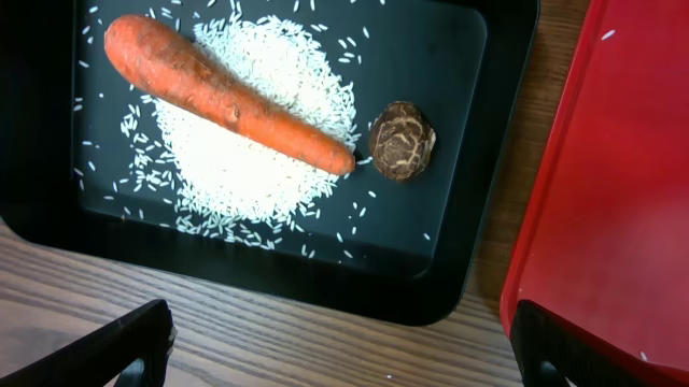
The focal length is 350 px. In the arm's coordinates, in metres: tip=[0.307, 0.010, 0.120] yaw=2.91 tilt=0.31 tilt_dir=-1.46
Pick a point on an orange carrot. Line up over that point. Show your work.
Orange carrot: pixel (154, 57)
Where the gripper would land: (365, 215)
Gap right in the image ~ -0.106 m
Gap up in the image ~ 0.088 m
Image right, in the arm's axes = (cos(yaw), sin(yaw)) = (cos(2.91), sin(2.91)) = (-0.973, 0.230)
Image up, in the arm's axes = (-sin(yaw), cos(yaw)) = (-0.230, -0.973)
Move = gap right * image right + gap up * image up = -0.106 * (-0.973, 0.230) + 0.088 * (-0.230, -0.973) = (0.083, -0.110) m
New position = tip + move = (0.307, 0.010) + (0.083, -0.110) = (0.390, -0.100) m
Distance to move = sqrt(0.083**2 + (-0.110)**2) = 0.138 m
Lined up to begin with (within 0.02 m)? 0.138 >= 0.02, so no
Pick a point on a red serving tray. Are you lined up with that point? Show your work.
Red serving tray: pixel (599, 268)
Where the gripper would land: (365, 215)
Gap right in the image ~ 0.144 m
Gap up in the image ~ -0.029 m
Image right, in the arm's axes = (cos(yaw), sin(yaw)) = (cos(2.91), sin(2.91)) = (-0.973, 0.230)
Image up, in the arm's axes = (-sin(yaw), cos(yaw)) = (-0.230, -0.973)
Move = gap right * image right + gap up * image up = 0.144 * (-0.973, 0.230) + (-0.029) * (-0.230, -0.973) = (-0.133, 0.061) m
New position = tip + move = (0.307, 0.010) + (-0.133, 0.061) = (0.174, 0.071) m
Distance to move = sqrt((-0.133)**2 + 0.061**2) = 0.146 m
Lined up (within 0.02 m)? 0.146 >= 0.02, so no
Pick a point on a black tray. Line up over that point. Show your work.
Black tray: pixel (444, 53)
Where the gripper would land: (365, 215)
Gap right in the image ~ 0.043 m
Gap up in the image ~ 0.096 m
Image right, in the arm's axes = (cos(yaw), sin(yaw)) = (cos(2.91), sin(2.91)) = (-0.973, 0.230)
Image up, in the arm's axes = (-sin(yaw), cos(yaw)) = (-0.230, -0.973)
Move = gap right * image right + gap up * image up = 0.043 * (-0.973, 0.230) + 0.096 * (-0.230, -0.973) = (-0.064, -0.084) m
New position = tip + move = (0.307, 0.010) + (-0.064, -0.084) = (0.243, -0.074) m
Distance to move = sqrt((-0.064)**2 + (-0.084)**2) = 0.106 m
Lined up to begin with (within 0.02 m)? 0.106 >= 0.02, so no
